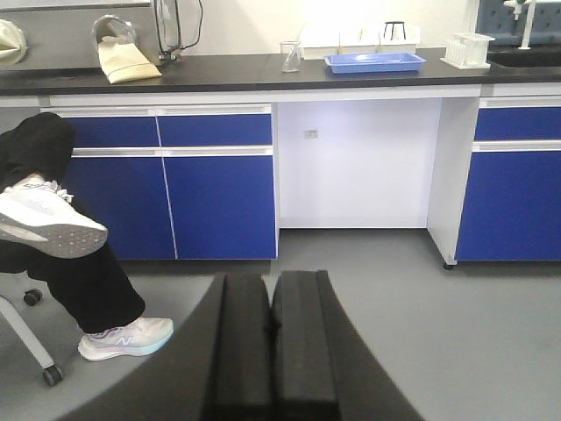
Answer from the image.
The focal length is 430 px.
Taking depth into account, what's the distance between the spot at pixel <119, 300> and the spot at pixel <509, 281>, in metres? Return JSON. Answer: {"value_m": 1.36}
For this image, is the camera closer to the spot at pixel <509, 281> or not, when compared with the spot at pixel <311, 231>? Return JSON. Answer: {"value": true}
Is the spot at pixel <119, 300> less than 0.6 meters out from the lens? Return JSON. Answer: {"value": false}
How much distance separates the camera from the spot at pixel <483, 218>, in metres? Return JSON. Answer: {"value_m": 1.52}
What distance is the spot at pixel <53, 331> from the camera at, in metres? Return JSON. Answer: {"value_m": 1.42}
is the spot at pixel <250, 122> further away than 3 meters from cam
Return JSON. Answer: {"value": false}
